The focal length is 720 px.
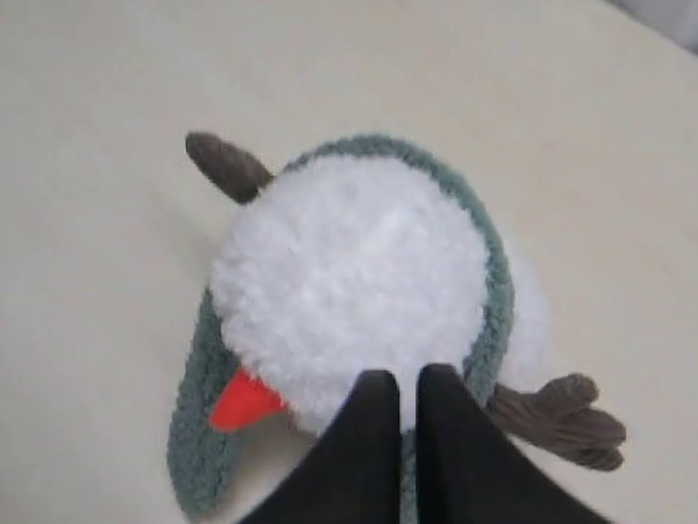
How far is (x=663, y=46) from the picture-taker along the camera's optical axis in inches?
21.97

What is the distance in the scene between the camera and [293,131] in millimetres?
504

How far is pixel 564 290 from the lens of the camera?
439 millimetres

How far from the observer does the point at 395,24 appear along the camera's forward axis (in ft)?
1.86

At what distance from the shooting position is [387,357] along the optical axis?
247 millimetres

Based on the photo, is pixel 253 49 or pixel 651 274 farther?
pixel 253 49

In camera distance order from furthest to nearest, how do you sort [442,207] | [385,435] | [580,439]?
[580,439]
[442,207]
[385,435]

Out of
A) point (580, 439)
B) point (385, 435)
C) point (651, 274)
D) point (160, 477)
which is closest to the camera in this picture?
point (385, 435)

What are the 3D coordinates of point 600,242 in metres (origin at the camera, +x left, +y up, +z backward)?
(-0.162, 0.013, -0.458)

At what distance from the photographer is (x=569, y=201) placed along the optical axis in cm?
47.5

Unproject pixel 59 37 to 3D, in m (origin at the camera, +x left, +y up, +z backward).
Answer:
(0.217, 0.169, -0.554)

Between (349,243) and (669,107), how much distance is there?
1.248 ft

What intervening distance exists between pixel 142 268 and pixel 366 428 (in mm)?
375

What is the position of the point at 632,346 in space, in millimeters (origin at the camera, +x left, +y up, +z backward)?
(-167, -49, -420)

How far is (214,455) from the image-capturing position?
0.35 metres

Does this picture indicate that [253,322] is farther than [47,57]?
No

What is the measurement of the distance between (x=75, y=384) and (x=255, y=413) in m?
0.18

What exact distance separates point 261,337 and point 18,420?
0.21m

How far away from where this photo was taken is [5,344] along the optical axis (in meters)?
0.42

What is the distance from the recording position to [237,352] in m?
0.27

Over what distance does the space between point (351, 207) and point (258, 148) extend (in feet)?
0.86

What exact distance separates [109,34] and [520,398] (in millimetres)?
428
